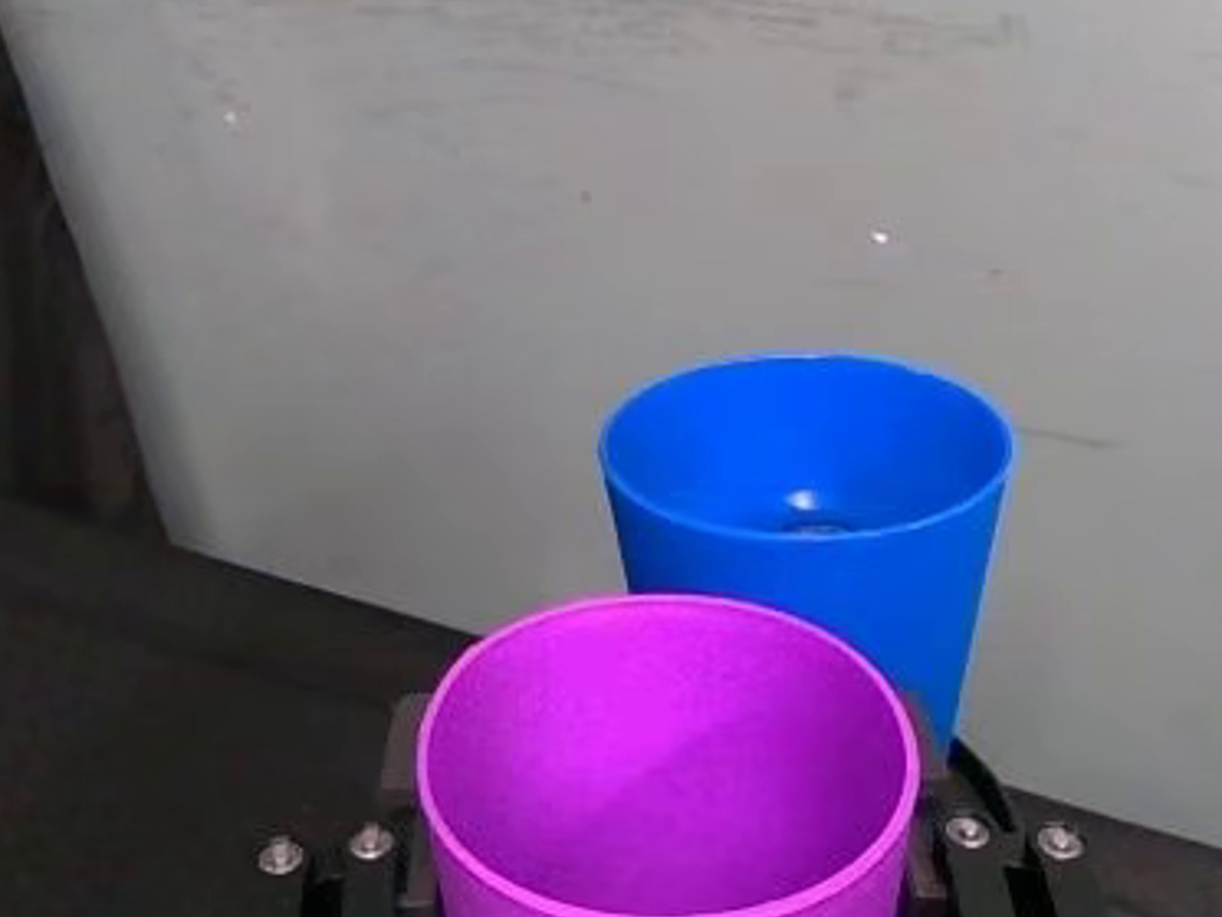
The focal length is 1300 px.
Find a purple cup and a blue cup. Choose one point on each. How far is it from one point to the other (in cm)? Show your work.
Purple cup: pixel (665, 780), depth ≈ 16.3 cm
Blue cup: pixel (822, 488), depth ≈ 23.1 cm
Gap in the image plane ≈ 4.4 cm
Depth gap = 23.1 - 16.3 = 6.8 cm
Distance = √(gap in the image plane² + depth gap²) = √(4.4² + 6.8²) = 8.1 cm
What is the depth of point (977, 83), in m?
0.548
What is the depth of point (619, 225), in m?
0.678
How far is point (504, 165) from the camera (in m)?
0.699
